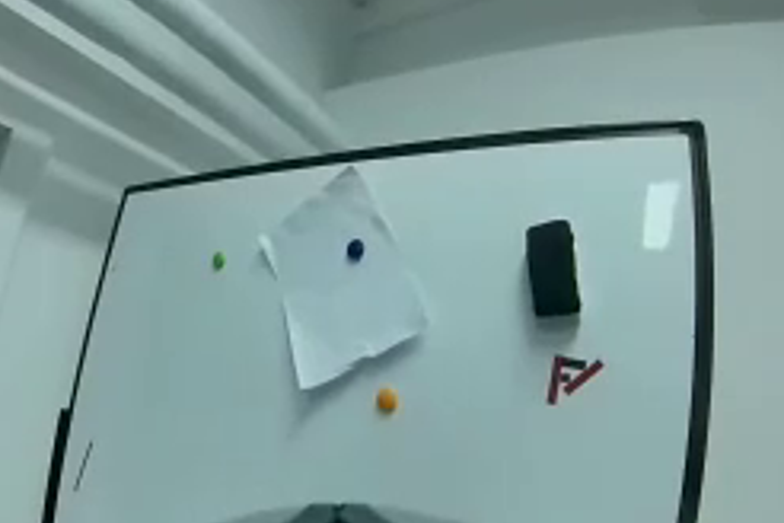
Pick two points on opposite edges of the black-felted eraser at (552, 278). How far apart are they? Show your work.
Physical size ≈ 10.8 cm
Endpoints: (546, 225), (557, 317)
Size in the image = √((557 - 546)² + (317 - 225)²) = 93 px
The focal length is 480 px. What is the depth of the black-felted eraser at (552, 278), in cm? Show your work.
Depth = focal length × physical size / size in the image = 480 × 10.8 / 93 = 55.7 cm
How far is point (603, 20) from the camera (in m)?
1.548
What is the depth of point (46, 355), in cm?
119.7
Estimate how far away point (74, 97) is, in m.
1.250
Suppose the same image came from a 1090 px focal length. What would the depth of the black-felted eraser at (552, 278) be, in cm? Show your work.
Depth = focal length × physical size / size in the image = 1090 × 10.8 / 93 = 126.6 cm
